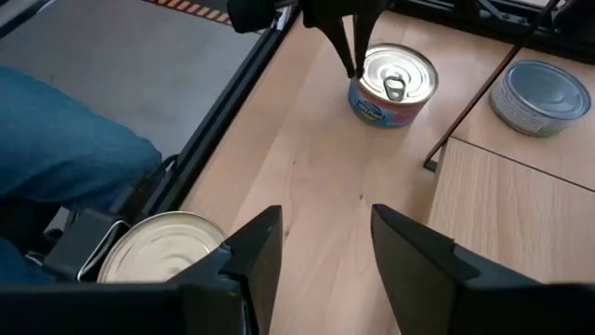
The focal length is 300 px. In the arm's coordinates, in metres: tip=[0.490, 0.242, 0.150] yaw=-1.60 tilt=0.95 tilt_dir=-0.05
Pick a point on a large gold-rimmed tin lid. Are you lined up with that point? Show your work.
Large gold-rimmed tin lid: at (165, 243)
Where the gripper would land if lowered straight down: (300, 299)
Offset right in the picture ~ -0.094 m
Offset up in the picture ~ 0.024 m
Picture right, in the arm's axes = (cos(yaw), sin(yaw)) = (cos(-1.60), sin(-1.60)) = (-0.029, -1.000)
Picture up, in the arm's axes = (-sin(yaw), cos(yaw)) = (1.000, -0.029)
Move = offset right * picture right + offset up * picture up = -0.094 * (-0.029, -1.000) + 0.024 * (1.000, -0.029) = (0.027, 0.093) m
New position = tip + move = (0.490, 0.242) + (0.027, 0.093) = (0.517, 0.335) m
Distance to move = sqrt(0.027**2 + 0.093**2) = 0.097 m
Lined up (within 0.02 m)? 0.097 >= 0.02, so no
